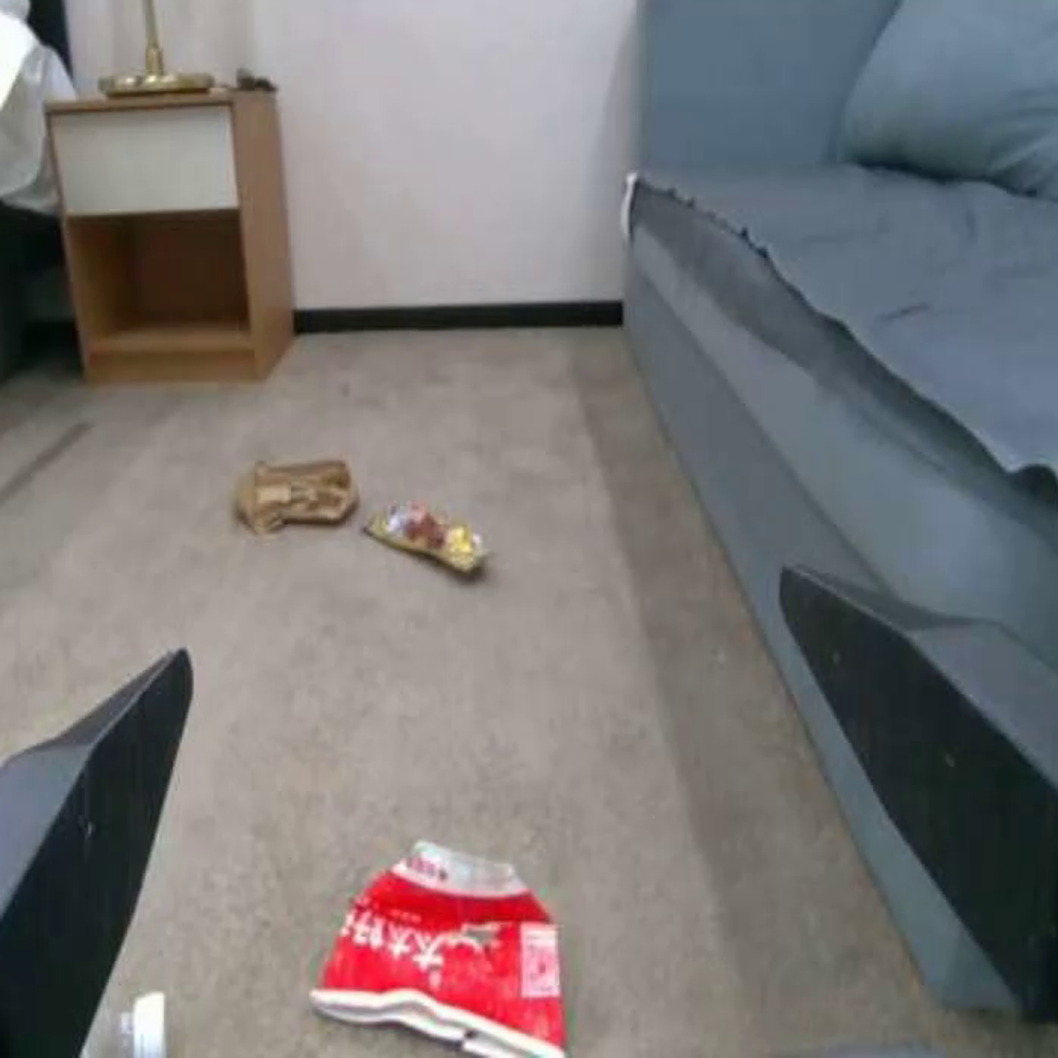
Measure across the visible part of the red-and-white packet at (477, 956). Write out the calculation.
True span ≈ 15.3 cm
Edge pixels: (344, 920), (561, 980)
Apparent span = √((561 - 344)² + (980 - 920)²) = 225 px
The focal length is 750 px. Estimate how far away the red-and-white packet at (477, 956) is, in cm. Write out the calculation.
Distance = focal length · true span / apparent span = 750 · 15.3 / 225 = 51.0 cm
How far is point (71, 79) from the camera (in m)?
1.732
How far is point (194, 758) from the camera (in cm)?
69.1
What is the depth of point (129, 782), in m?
0.104
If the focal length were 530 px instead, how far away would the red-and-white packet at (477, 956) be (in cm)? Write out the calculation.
Distance = focal length · true span / apparent span = 530 · 15.3 / 225 = 36.0 cm
